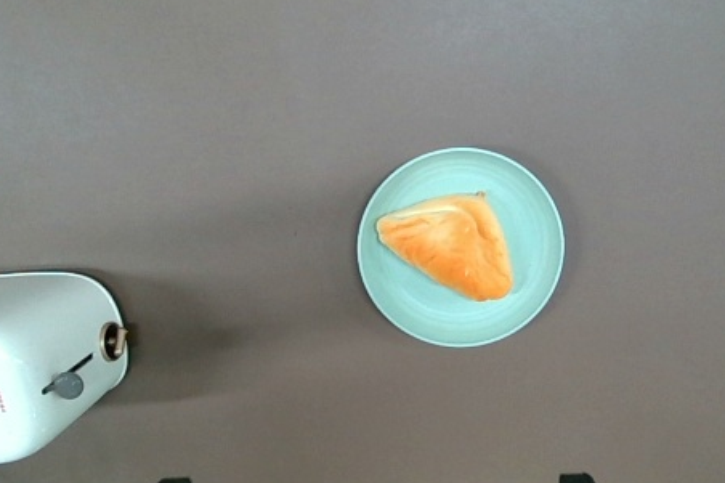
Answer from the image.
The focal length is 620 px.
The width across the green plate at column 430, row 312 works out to 200 mm.
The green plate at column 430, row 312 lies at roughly 629 mm from the camera.
